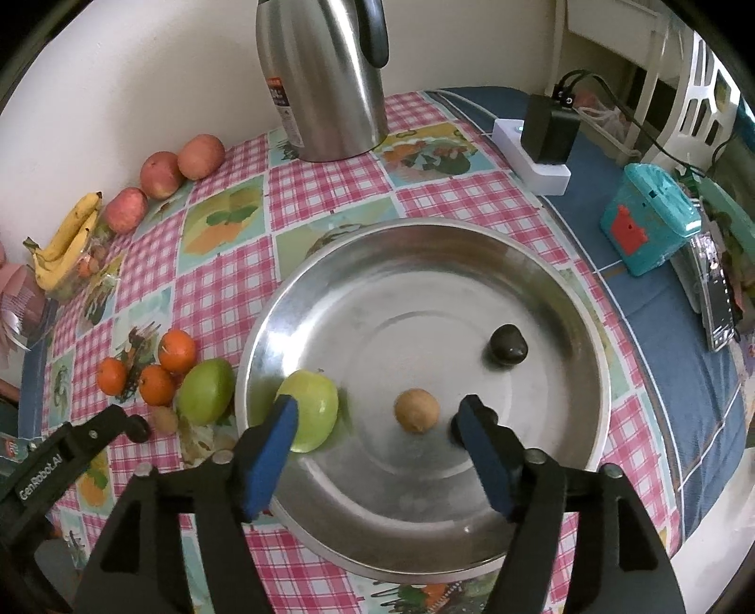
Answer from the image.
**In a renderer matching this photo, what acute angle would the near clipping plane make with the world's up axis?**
about 63 degrees

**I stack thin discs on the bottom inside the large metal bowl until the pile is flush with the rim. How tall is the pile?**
about 32 mm

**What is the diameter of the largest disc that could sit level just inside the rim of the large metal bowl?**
about 222 mm

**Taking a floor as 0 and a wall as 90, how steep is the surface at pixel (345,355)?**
about 4 degrees

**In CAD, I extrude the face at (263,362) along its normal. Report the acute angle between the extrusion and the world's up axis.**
about 58 degrees

